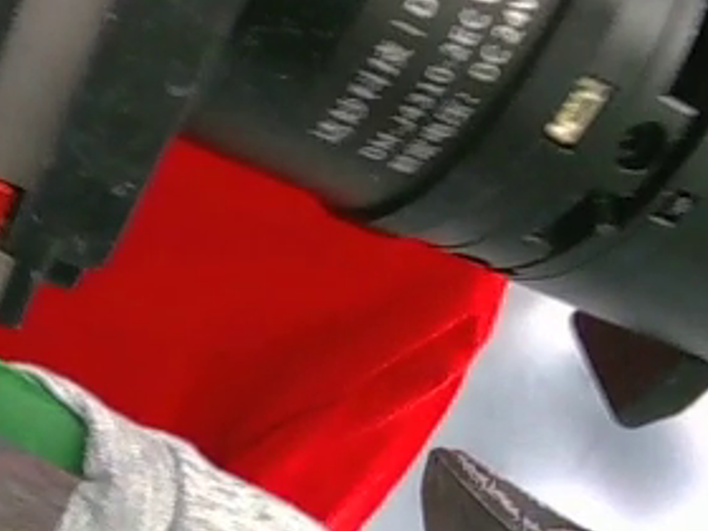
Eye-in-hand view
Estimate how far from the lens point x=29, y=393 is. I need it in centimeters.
14.6
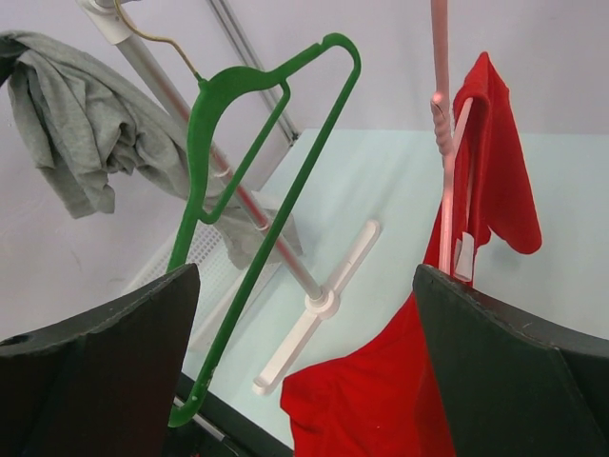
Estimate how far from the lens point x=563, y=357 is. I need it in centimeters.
6.3
